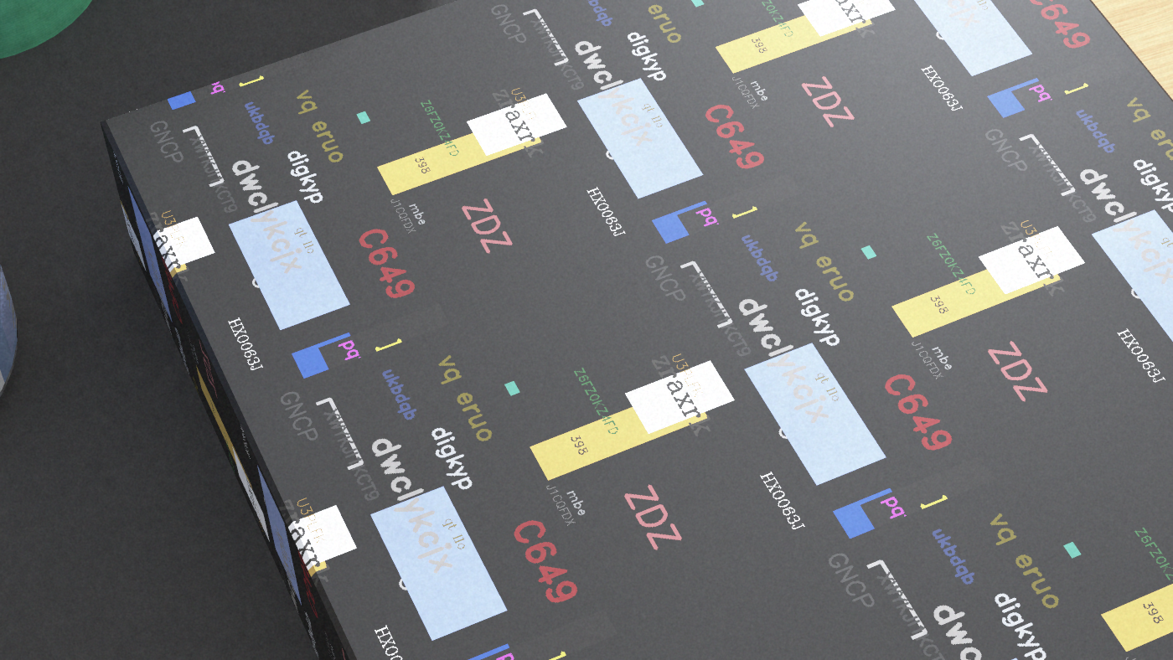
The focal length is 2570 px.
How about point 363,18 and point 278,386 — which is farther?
point 363,18

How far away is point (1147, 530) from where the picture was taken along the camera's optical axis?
13.55 inches

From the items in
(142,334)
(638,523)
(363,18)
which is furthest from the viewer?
(363,18)

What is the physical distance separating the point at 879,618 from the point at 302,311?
95mm

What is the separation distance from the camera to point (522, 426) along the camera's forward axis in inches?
14.05

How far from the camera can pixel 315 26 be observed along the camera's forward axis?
0.451 m

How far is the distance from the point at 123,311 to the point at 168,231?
38 millimetres

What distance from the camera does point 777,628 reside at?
33.6 centimetres

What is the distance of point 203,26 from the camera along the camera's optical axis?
452 millimetres

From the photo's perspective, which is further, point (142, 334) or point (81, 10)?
point (81, 10)

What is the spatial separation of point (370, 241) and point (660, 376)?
49mm

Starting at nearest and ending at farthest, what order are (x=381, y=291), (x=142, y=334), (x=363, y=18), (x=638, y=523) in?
1. (x=638, y=523)
2. (x=381, y=291)
3. (x=142, y=334)
4. (x=363, y=18)

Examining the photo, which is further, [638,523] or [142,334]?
[142,334]

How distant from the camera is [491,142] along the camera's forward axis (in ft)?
1.276

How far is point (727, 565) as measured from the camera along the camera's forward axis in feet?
1.123

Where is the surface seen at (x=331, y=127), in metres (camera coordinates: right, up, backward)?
(-0.039, 0.031, -0.391)

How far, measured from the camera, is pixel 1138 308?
36.7 cm

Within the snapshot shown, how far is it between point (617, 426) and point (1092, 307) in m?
0.071

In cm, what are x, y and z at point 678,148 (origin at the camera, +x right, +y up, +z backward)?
(1.4, 2.7, -38.7)

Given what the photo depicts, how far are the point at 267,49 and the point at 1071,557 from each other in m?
0.178

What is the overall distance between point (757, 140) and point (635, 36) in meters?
0.029

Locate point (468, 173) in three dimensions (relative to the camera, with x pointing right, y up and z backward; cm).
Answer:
(-1.8, 2.3, -38.5)

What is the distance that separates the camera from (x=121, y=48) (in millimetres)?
449
